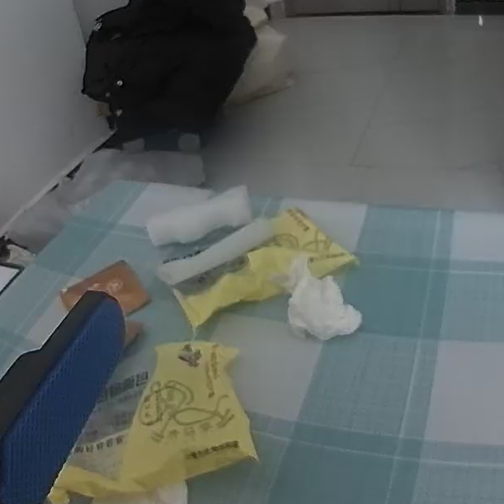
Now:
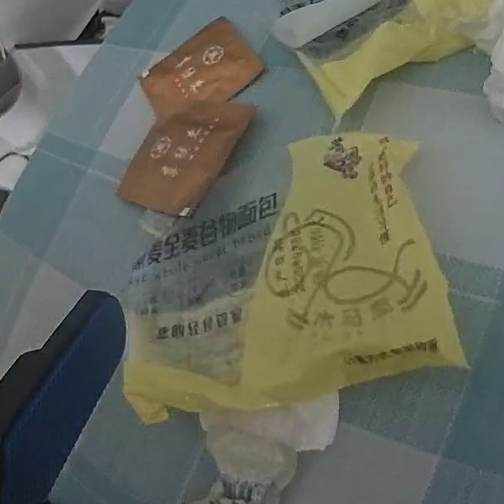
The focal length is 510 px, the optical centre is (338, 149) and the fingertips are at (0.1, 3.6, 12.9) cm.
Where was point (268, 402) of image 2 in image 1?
[139, 487]
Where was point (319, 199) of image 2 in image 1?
[173, 375]
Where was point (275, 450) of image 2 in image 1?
out of view
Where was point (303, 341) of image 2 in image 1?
[160, 447]
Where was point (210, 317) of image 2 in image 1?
[102, 442]
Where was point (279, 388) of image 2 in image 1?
[145, 476]
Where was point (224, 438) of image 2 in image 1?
out of view
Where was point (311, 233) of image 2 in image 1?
[167, 392]
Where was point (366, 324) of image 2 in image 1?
[197, 435]
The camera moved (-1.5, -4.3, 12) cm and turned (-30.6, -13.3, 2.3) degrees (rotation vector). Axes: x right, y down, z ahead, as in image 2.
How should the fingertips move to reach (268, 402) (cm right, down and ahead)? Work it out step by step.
Match in image 1: (139, 487)
Lens distortion: too large to triangulate
Depth ≈ 14.9 cm
Right of the camera ≈ -2.3 cm
Down from the camera ≈ 8.1 cm
From the fingertips = (right, down, depth) − fingertips = (-2.3, 8.1, 14.9) − (0.1, 3.6, 12.9) = (-2.4, 4.5, 2.0) cm
Would closing now pinch that exact spot? no
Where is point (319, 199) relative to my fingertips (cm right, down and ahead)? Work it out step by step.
Match in image 1: (173, 375)
Lens distortion: too large to triangulate
Depth ≈ 18.2 cm
Right of the camera = (x − centre x) × depth ÷ focal length = (319 − 338) × 18.2 ÷ 510 = -0.7 cm
Down from the camera = (y − centre y) × depth ÷ focal length = (199 − 149) × 18.2 ÷ 510 = 1.8 cm
From the fingertips = (right, down, depth) − fingertips = (-0.7, 1.8, 18.2) − (0.1, 3.6, 12.9) = (-0.8, -1.8, 5.3) cm
Would closing now pinch that exact spot? no
